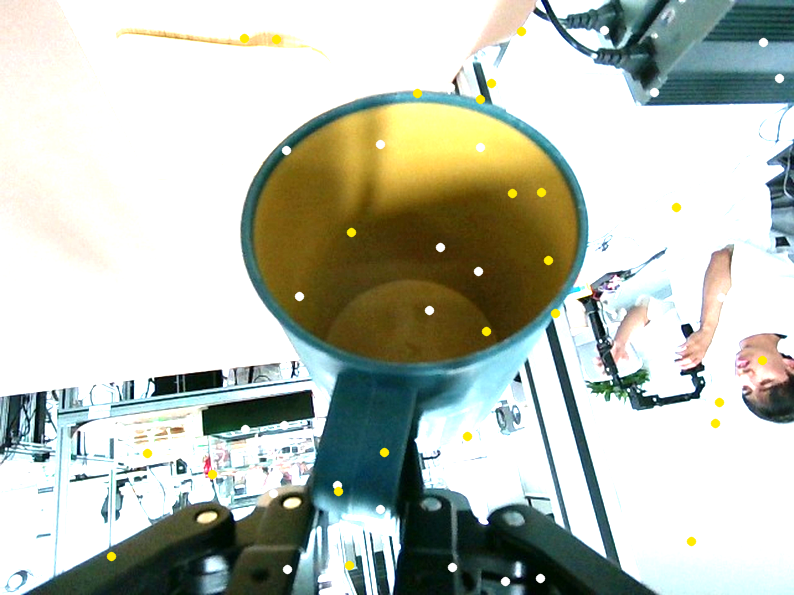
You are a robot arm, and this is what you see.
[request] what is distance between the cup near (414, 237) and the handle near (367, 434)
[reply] Approximately 9.2 cm.
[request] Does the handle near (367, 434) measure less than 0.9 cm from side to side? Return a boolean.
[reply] False
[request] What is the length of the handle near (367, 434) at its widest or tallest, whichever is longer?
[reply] Roughly 3.1 cm at its longest.
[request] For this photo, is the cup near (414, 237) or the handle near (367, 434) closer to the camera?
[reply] The handle is closer to the camera.
